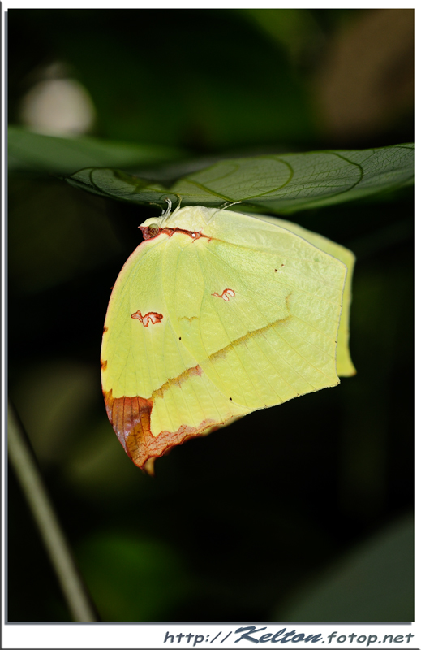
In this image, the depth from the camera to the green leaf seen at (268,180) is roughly 3in.
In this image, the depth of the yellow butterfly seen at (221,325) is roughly 3in.
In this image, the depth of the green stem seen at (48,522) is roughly 3in.
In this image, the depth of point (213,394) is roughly 3in.
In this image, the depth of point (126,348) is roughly 3in.
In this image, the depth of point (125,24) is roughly 5in.
